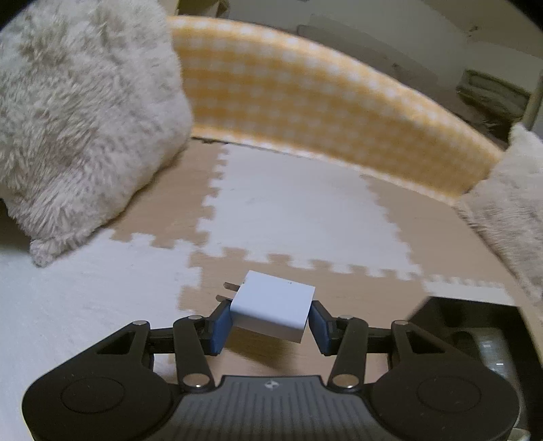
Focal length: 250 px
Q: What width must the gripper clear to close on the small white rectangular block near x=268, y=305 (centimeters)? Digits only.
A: 4.1
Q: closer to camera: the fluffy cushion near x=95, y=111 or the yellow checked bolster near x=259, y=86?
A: fluffy cushion
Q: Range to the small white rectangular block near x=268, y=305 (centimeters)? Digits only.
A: 13.5
